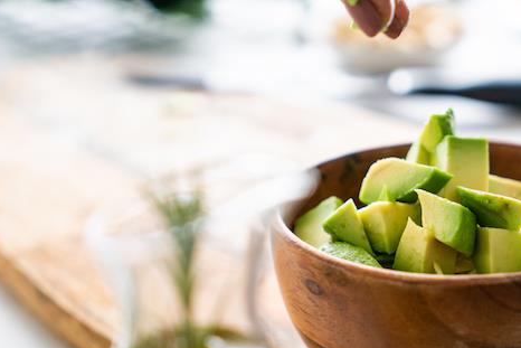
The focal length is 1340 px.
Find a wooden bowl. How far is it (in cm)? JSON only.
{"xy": [464, 314], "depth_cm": 44.2}
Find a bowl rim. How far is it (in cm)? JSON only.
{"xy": [477, 278], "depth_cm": 44.0}
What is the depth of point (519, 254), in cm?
47.4
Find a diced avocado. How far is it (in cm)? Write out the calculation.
Position in the image: (399, 180)
Endpoints: (362, 185), (451, 175)
Span in pixels = √((451 - 362)² + (185 - 175)²) = 90 px
True span ≈ 3.3 cm
Distance from the camera = focal length × true span / span in pixels = 1340 × 3.3 / 90 = 49.1 cm
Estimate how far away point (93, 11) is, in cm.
118.4
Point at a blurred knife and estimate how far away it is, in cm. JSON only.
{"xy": [424, 85], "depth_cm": 91.9}
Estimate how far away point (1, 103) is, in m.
0.935
